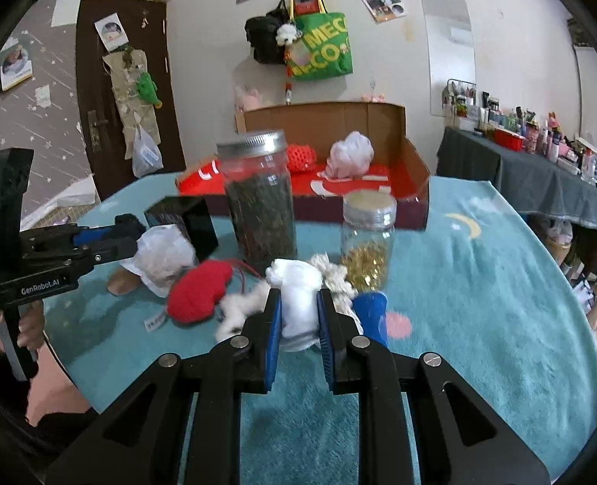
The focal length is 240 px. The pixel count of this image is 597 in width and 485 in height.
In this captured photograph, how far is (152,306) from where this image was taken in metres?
0.19

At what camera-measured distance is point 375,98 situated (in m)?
1.03

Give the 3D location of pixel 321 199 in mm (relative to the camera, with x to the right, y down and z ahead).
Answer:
(26, -49, 264)

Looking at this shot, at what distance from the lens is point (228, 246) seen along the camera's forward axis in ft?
0.88

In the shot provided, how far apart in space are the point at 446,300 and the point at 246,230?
183 millimetres

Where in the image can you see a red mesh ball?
[301, 156]

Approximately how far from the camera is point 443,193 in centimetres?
34.8

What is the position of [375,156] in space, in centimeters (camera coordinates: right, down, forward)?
(16.3, -18.1, 45.7)

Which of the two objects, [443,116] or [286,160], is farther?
[443,116]

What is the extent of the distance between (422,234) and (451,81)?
1.27 meters

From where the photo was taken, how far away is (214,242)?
0.860ft

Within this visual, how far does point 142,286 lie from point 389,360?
251 millimetres

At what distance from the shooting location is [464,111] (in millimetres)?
896

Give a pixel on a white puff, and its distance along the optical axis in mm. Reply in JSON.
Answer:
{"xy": [351, 151], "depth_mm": 392}

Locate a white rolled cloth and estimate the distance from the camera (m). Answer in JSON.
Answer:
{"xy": [299, 309], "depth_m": 0.112}

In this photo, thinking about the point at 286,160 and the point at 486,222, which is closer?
the point at 286,160

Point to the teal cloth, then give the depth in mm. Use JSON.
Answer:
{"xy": [490, 317], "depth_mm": 143}

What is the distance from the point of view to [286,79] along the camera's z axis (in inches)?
44.91

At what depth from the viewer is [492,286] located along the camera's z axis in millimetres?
169

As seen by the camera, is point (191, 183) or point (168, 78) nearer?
point (191, 183)
